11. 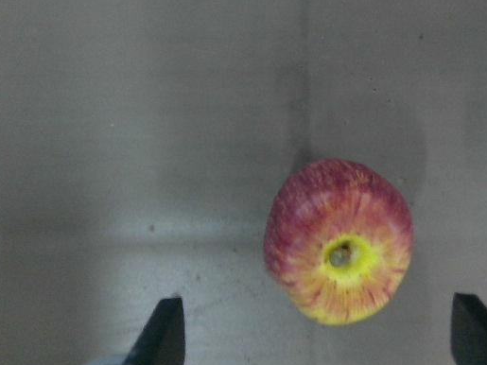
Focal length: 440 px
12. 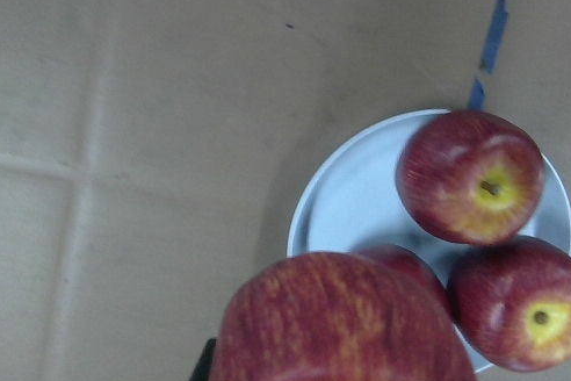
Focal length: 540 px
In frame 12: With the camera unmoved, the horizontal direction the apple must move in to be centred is left.
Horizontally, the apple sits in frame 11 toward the right.
